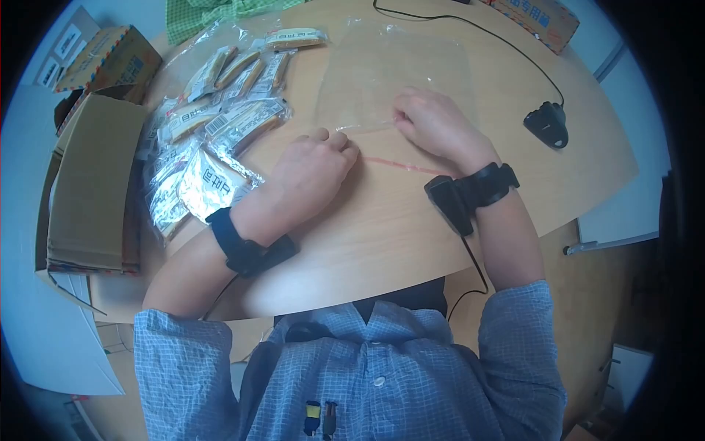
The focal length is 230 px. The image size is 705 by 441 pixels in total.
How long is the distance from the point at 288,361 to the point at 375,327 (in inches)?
5.98

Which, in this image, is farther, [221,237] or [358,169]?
[358,169]

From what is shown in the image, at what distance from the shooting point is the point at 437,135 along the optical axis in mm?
198

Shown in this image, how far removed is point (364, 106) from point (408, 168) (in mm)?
113

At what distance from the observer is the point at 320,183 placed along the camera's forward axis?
20.6 cm

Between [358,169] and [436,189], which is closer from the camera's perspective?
[436,189]

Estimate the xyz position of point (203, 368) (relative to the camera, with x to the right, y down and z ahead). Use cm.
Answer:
(-11.3, 12.3, 14.6)

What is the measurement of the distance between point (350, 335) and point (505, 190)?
27.6cm

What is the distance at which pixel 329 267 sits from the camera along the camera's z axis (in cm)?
26.2

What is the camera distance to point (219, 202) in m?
0.271

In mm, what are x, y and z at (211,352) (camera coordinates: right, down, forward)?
(-113, 116, 165)

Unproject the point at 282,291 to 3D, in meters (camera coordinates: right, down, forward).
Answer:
(-0.061, 0.077, 0.265)

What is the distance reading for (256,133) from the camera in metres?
0.288

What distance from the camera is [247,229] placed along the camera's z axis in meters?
0.188

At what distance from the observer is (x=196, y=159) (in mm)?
264

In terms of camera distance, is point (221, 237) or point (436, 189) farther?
point (436, 189)

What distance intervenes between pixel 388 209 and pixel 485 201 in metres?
0.113

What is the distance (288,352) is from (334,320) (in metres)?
0.120

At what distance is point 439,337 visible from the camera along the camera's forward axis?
320 mm

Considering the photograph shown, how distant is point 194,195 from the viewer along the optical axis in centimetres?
27.0

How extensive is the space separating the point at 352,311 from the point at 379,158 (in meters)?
0.233
